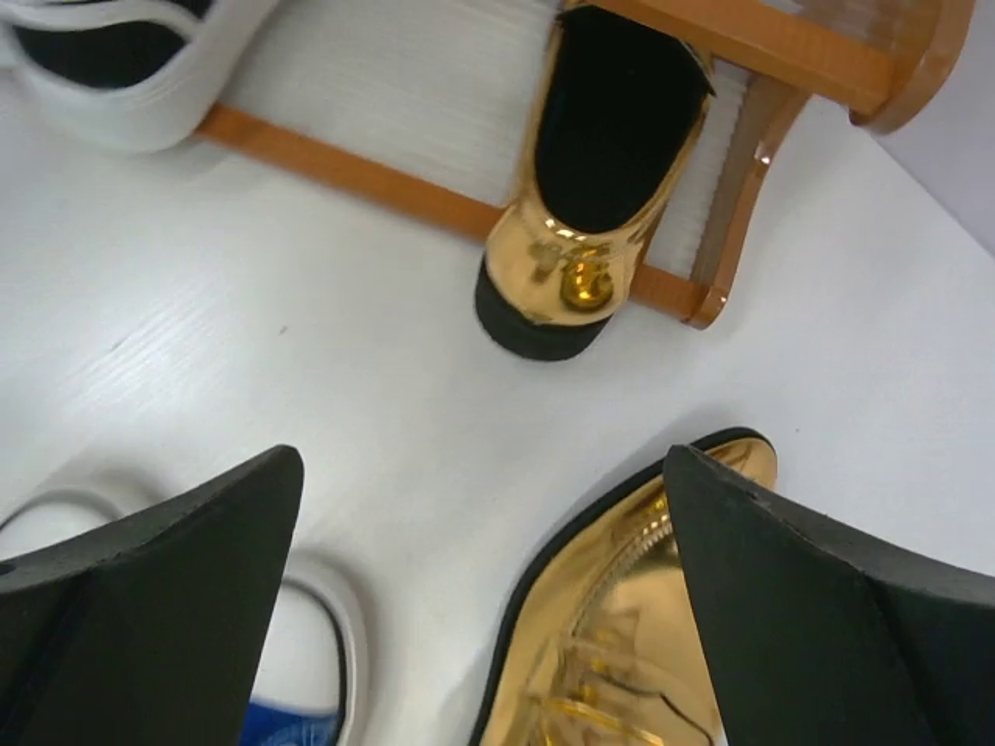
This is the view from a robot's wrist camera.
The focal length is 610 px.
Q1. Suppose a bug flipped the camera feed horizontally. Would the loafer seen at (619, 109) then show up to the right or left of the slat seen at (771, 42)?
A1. Right

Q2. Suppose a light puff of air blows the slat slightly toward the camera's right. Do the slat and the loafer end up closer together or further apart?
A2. Further apart

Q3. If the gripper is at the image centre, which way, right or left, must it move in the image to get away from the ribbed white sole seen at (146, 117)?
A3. Right

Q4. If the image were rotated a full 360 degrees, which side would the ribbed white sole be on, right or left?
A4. Left

